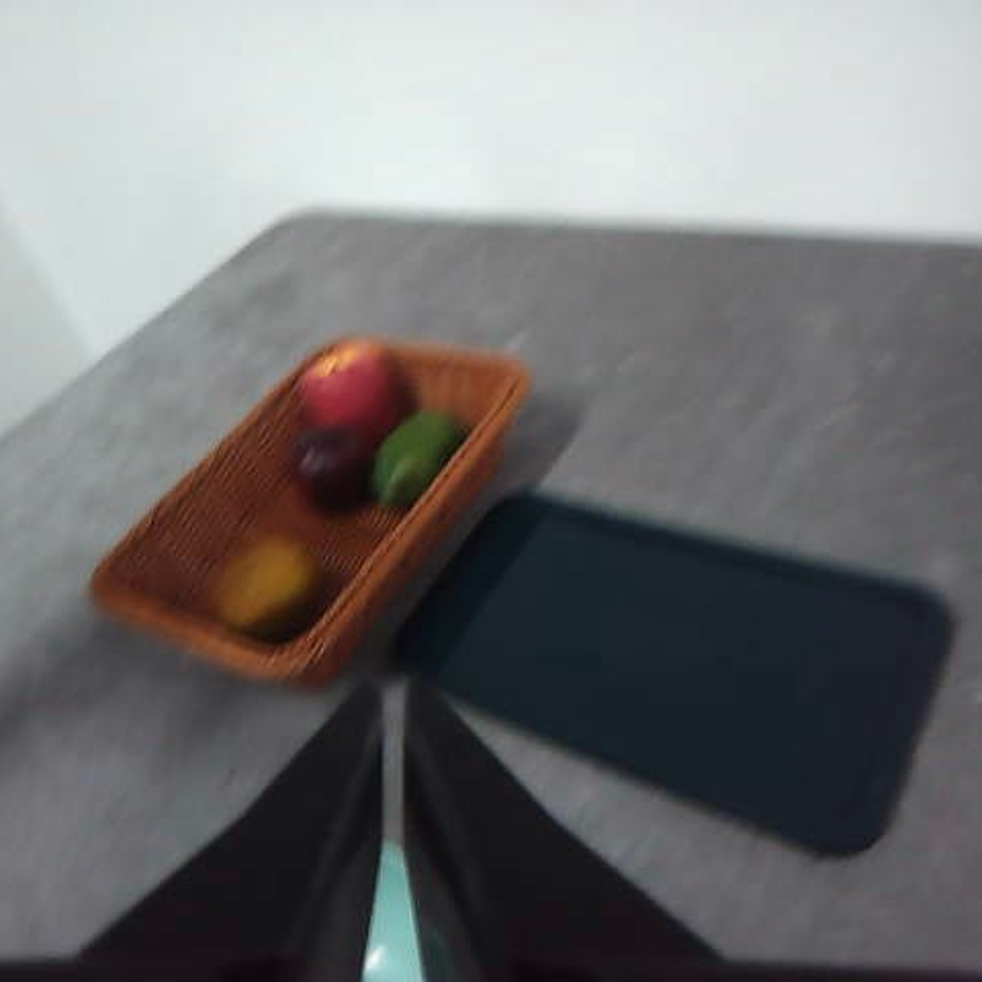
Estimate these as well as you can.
Input: Quick one: lateral offset from the jaws to the orange-brown fruit seen at (266, 584)? Report lengths in centimetres. Format: JSON Use signs: + is right.
Output: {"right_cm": -7.3}
Input: Robot, is the dark flat plate seen at (680, 663) under 20cm from your finger tips? Format: JSON
Output: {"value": false}
Input: What depth would a depth sensor at the camera report for the orange-brown fruit seen at (266, 584)? Report lengths in centimetres. Format: JSON
Output: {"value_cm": 54.8}
